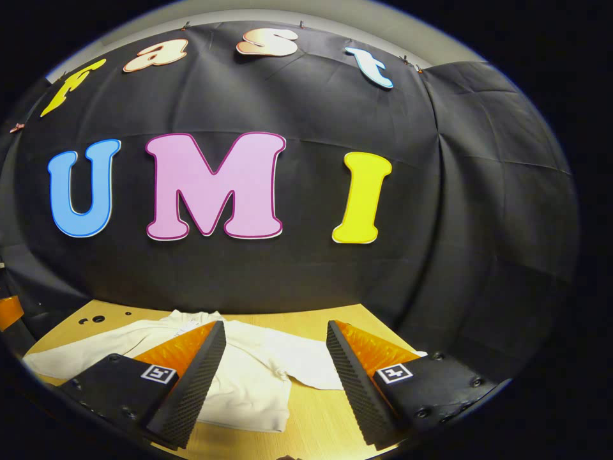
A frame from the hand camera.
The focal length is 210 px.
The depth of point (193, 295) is 53.6 centimeters.
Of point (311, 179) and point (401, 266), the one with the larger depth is point (401, 266).
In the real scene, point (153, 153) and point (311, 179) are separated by 42.5 centimeters, point to point.
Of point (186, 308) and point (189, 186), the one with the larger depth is point (186, 308).
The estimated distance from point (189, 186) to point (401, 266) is 77.7 centimeters.
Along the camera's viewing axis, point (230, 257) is 52.4 centimeters out.
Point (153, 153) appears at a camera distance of 36.8 centimeters.
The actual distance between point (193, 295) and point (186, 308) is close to 8.0 centimeters.
